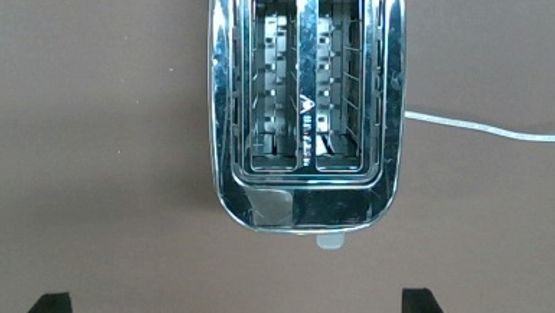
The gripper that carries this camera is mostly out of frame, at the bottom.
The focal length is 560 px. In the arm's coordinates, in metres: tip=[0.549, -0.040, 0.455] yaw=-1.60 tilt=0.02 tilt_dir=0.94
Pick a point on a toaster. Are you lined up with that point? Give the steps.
Toaster: at (304, 95)
Going straight down, the gripper lands at: (264, 128)
Gap right in the picture: about 0.033 m
Gap up in the picture: about 0.031 m
Picture right, in the arm's axes = (cos(yaw), sin(yaw)) = (cos(-1.60), sin(-1.60)) = (-0.029, -1.000)
Picture up, in the arm's axes = (-sin(yaw), cos(yaw)) = (1.000, -0.029)
Move = gap right * picture right + gap up * picture up = 0.033 * (-0.029, -1.000) + 0.031 * (1.000, -0.029) = (0.030, -0.034) m
Target = tip + move = (0.549, -0.040) + (0.030, -0.034) = (0.579, -0.074) m
Distance to move = sqrt(0.030^2 + (-0.034)^2) = 0.045 m
Lined up (within 0.02 m)? 0.045 >= 0.02, so no
